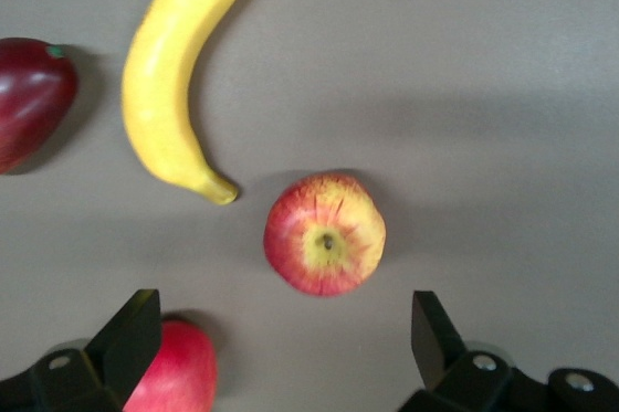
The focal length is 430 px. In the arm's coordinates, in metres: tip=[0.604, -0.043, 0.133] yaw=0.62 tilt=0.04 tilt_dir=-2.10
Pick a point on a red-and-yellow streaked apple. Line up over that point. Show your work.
Red-and-yellow streaked apple: pixel (324, 234)
Where the gripper would land: (300, 246)
Error right in the picture ≈ 0.013 m
Error up in the picture ≈ 0.007 m
Picture right, in the arm's axes = (cos(yaw), sin(yaw)) = (cos(0.62), sin(0.62)) = (0.814, 0.581)
Picture up, in the arm's axes = (-sin(yaw), cos(yaw)) = (-0.581, 0.814)
Move = error right × picture right + error up × picture up = 0.013 × (0.814, 0.581) + 0.007 × (-0.581, 0.814) = (0.007, 0.013) m
Target = tip + move = (0.604, -0.043) + (0.007, 0.013) = (0.611, -0.030) m
Distance to move = √(0.007² + 0.013²) = 0.015 m
Lined up already (within 0.02 m)? 0.015 < 0.02, so yes
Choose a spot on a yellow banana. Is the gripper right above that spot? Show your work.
Yellow banana: pixel (180, 51)
Where the gripper would land: (300, 246)
Error right in the picture ≈ -0.073 m
Error up in the picture ≈ 0.115 m
Picture right, in the arm's axes = (cos(yaw), sin(yaw)) = (cos(0.62), sin(0.62)) = (0.814, 0.581)
Picture up, in the arm's axes = (-sin(yaw), cos(yaw)) = (-0.581, 0.814)
Move = error right × picture right + error up × picture up = -0.073 × (0.814, 0.581) + 0.115 × (-0.581, 0.814) = (-0.126, 0.051) m
Target = tip + move = (0.604, -0.043) + (-0.126, 0.051) = (0.478, 0.008) m
Distance to move = √((-0.126)² + 0.051²) = 0.136 m
Lined up (within 0.02 m)? 0.136 ≥ 0.02, so no
